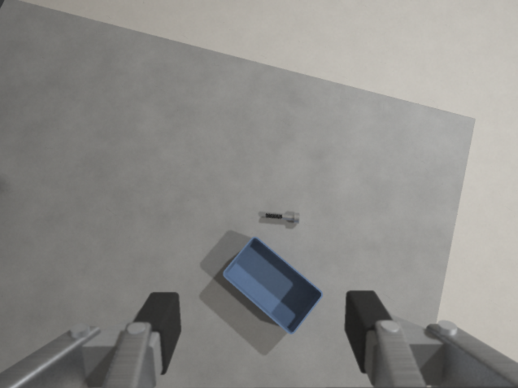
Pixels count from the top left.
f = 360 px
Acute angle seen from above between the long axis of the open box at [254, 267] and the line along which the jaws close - 40 deg
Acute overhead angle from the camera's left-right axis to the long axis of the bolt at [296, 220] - 5 deg
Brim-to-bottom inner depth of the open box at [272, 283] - 1.5 in
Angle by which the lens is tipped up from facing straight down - 13 deg
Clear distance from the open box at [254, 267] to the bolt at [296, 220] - 1.2 in
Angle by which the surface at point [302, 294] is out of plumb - 90 deg
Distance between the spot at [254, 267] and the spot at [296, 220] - 3.4 in
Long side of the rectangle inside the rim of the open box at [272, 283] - 4.3 in
